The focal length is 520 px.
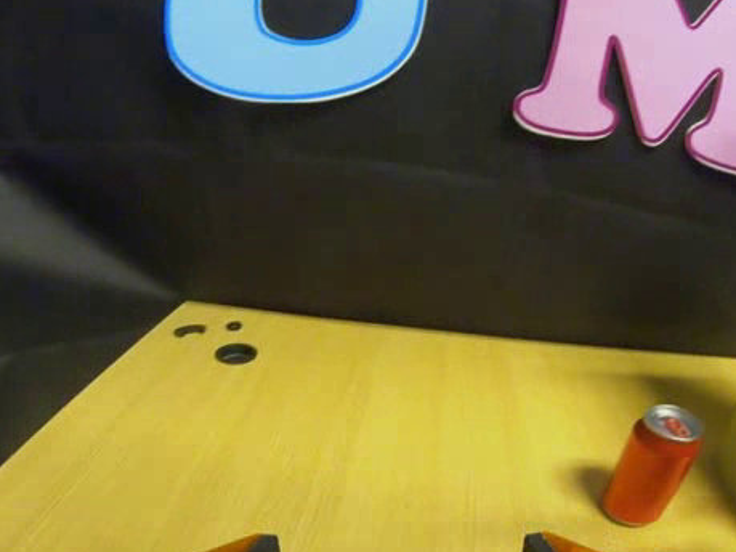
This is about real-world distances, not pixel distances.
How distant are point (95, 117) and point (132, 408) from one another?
402mm

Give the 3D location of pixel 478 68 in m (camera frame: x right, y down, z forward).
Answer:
(0.115, -0.259, 0.509)

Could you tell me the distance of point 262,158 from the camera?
0.58 m

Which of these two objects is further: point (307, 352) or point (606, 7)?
point (307, 352)

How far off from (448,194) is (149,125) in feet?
1.22

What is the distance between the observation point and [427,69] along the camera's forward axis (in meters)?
0.52

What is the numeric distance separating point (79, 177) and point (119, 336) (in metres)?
0.27

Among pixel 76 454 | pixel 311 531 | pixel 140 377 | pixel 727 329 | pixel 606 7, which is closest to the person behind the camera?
pixel 311 531

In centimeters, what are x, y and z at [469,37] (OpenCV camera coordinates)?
(10.3, -29.4, 49.4)

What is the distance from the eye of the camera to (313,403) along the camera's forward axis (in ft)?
1.74

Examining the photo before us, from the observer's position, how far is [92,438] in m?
0.44

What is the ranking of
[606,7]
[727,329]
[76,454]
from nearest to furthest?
[76,454] < [606,7] < [727,329]

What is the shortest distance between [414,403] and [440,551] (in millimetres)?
218

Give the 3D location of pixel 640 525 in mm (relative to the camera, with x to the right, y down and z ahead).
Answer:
(240, 246, 357)

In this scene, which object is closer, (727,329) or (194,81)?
(194,81)

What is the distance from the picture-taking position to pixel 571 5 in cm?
45.8

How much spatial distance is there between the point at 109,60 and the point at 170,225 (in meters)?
0.26

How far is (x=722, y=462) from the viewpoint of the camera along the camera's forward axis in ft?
1.38

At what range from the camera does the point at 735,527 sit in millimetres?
338

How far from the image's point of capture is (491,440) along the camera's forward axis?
1.594ft

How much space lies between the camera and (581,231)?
1.910 feet

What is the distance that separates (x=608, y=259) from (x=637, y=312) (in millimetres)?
103

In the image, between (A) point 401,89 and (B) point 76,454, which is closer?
(B) point 76,454
